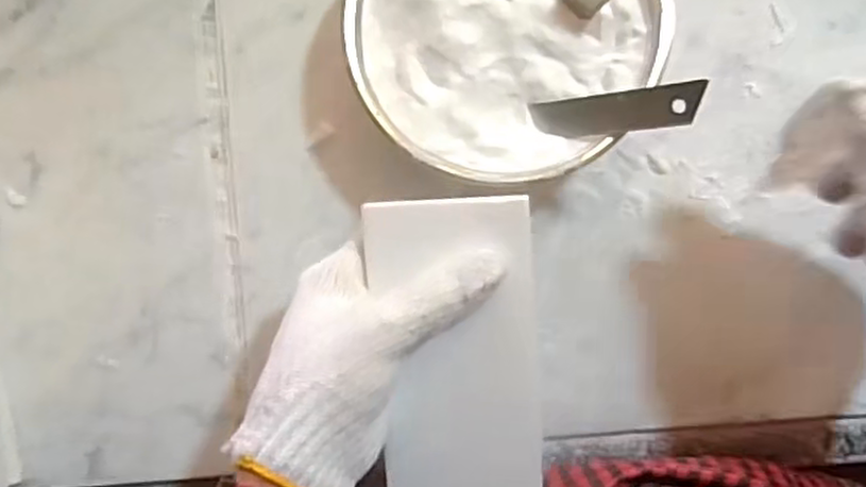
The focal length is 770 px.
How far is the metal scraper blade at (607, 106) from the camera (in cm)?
34.0
